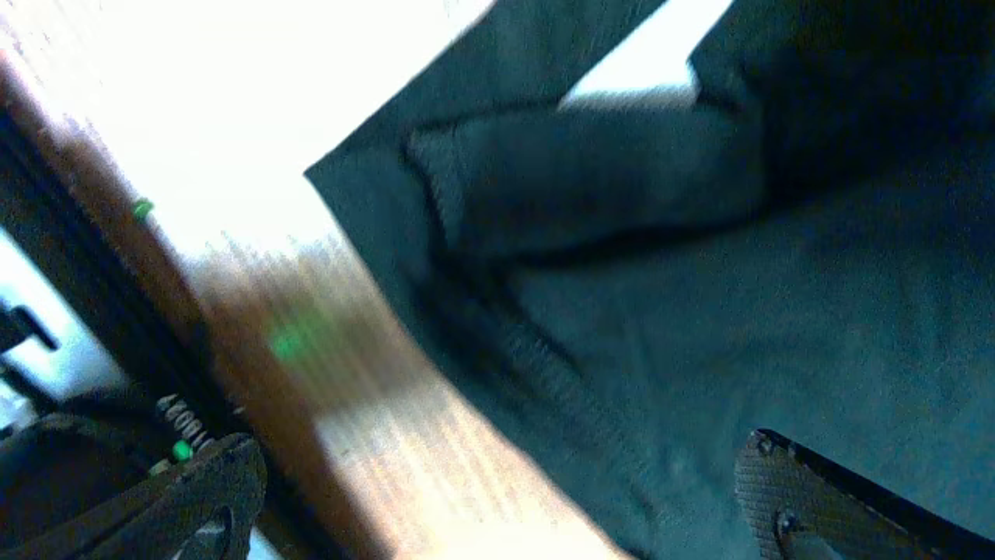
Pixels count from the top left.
How far does the dark fabric located at <675, 279> sit to either side of the jaws (centimeters)?
5.2 right
How far does the TCP still need to travel forward to reach the level of the dark fabric located at <675, 279> (centimeters)? Digits only.
6.4
